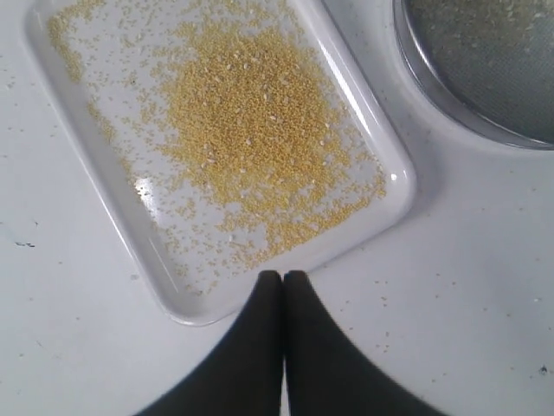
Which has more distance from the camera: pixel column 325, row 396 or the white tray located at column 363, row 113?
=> The white tray located at column 363, row 113.
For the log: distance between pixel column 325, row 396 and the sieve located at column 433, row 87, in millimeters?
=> About 250 millimeters.
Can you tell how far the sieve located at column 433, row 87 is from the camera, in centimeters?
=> About 27.4 centimeters.
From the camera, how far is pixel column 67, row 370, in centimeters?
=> About 29.1 centimeters.
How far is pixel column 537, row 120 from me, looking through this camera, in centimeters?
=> About 28.9 centimeters.
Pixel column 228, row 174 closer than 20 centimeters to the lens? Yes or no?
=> No.
